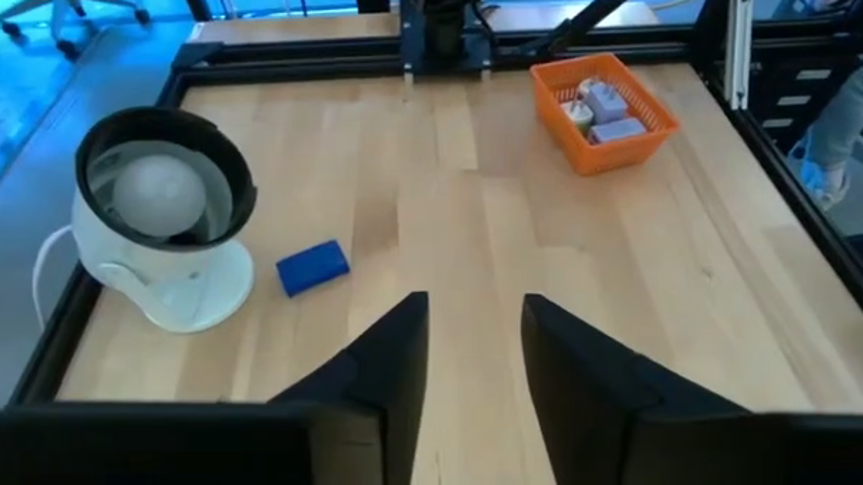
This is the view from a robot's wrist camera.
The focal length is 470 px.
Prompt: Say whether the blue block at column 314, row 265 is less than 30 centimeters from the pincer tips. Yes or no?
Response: no

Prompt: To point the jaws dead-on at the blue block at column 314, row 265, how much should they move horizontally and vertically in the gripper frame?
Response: left by 12.3 centimeters, then down by 12.6 centimeters

